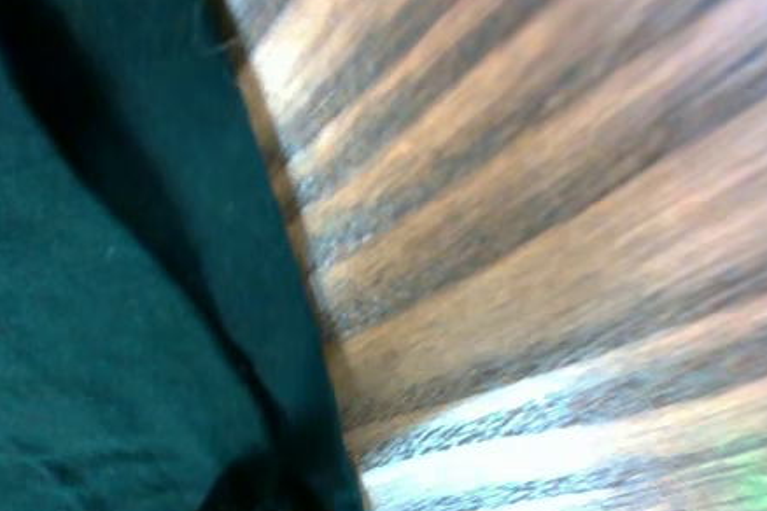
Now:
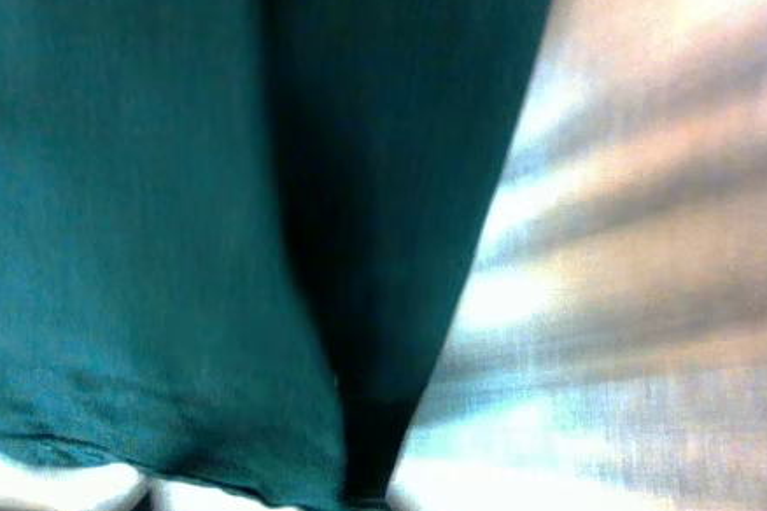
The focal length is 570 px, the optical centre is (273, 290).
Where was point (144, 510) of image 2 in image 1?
on the gripper
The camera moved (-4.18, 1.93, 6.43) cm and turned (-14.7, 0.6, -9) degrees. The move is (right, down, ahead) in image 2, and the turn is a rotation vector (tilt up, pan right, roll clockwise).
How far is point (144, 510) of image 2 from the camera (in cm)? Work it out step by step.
Same point in image 1: it moves with the camera, so can't triangulate
Estimated depth ≈ 8.0 cm
